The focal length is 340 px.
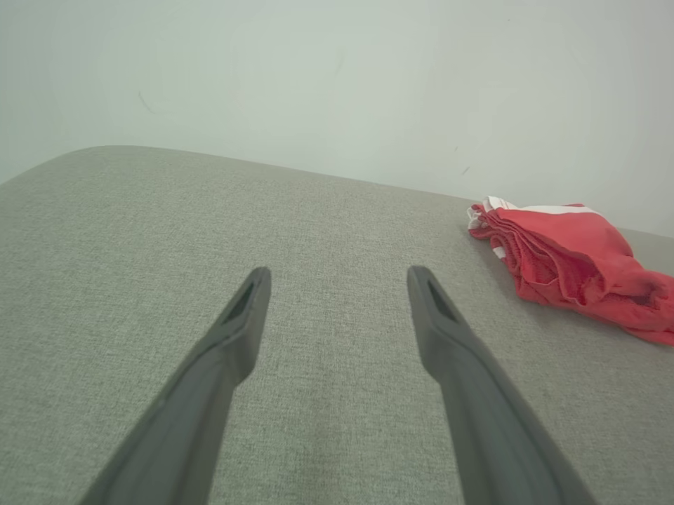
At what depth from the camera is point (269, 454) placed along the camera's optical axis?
168 millimetres

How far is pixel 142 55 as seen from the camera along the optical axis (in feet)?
1.806

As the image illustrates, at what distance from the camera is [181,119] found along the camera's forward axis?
1.974ft

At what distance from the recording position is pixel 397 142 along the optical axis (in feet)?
2.066

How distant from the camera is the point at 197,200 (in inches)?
13.46

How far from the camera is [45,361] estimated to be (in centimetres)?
18.3

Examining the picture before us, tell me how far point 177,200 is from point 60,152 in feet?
1.587

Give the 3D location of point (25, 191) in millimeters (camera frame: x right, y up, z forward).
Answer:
(-311, 61, 328)

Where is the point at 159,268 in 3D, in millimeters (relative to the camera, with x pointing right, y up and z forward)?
(-133, -12, 252)

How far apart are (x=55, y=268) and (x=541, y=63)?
71.2 cm

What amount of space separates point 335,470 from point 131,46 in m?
0.670

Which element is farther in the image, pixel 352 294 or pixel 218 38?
pixel 218 38

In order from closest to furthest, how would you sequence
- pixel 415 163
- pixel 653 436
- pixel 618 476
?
pixel 618 476
pixel 653 436
pixel 415 163

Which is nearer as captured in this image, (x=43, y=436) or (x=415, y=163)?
(x=43, y=436)

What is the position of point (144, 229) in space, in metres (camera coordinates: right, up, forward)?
(-0.165, 0.020, 0.288)

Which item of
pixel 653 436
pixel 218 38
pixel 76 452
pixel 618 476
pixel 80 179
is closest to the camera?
pixel 76 452

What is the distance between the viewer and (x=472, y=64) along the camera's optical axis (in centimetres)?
56.5

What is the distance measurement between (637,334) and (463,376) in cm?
30.5

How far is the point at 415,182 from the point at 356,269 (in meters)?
0.432

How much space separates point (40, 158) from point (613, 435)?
903mm

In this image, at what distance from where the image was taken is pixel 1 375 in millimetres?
173

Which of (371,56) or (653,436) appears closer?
(653,436)

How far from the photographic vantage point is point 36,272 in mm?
232
